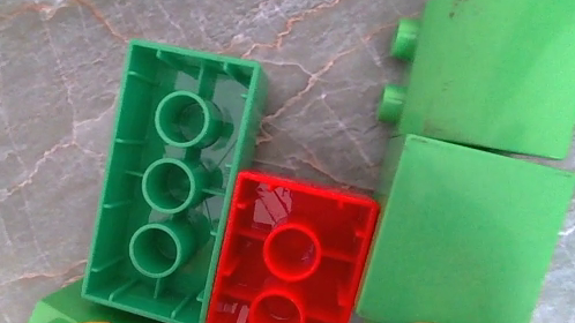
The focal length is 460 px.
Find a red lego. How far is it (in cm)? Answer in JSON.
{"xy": [297, 239], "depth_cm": 10.7}
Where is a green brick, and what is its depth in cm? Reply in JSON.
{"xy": [188, 111], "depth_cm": 11.7}
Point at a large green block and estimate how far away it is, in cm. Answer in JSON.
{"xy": [471, 220], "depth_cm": 9.0}
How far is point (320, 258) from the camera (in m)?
0.100
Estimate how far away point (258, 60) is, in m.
0.124
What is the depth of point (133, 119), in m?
0.110
